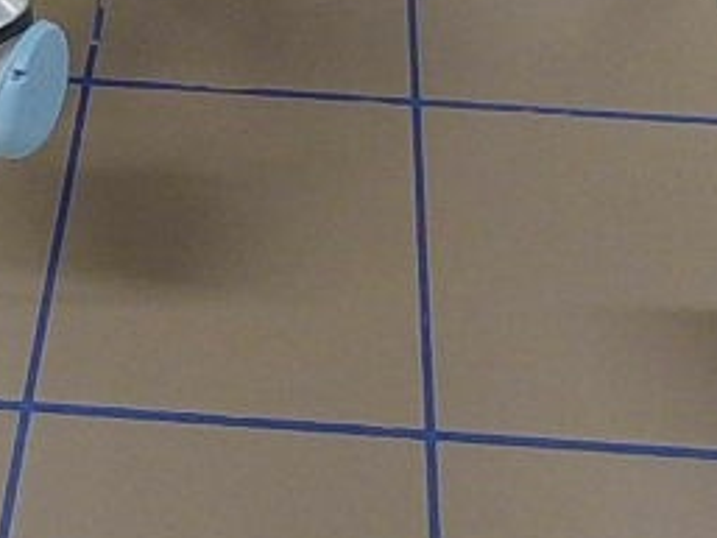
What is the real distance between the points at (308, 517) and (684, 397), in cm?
39.8
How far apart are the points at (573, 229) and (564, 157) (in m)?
0.094
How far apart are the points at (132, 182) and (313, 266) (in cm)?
22.7
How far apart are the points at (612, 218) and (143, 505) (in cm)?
59.6
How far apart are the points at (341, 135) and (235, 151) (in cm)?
12.7
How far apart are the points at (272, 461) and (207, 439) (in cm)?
6.5
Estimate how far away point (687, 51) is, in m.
1.285
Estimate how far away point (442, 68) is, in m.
1.267
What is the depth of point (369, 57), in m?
1.277
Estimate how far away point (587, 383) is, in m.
1.040
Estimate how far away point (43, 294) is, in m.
1.092
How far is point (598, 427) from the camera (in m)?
1.011
